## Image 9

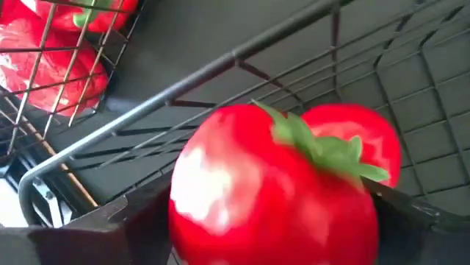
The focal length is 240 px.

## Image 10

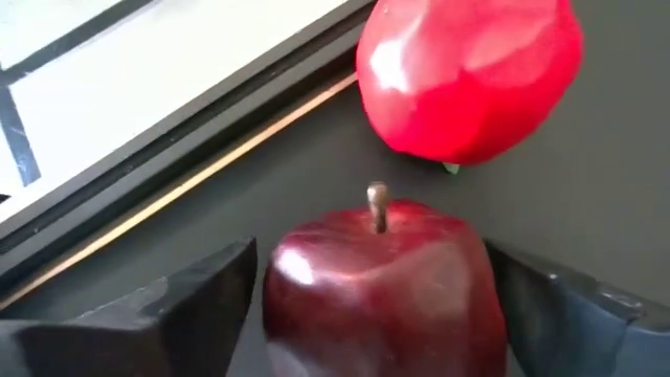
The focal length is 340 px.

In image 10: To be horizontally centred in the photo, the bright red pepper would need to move left.
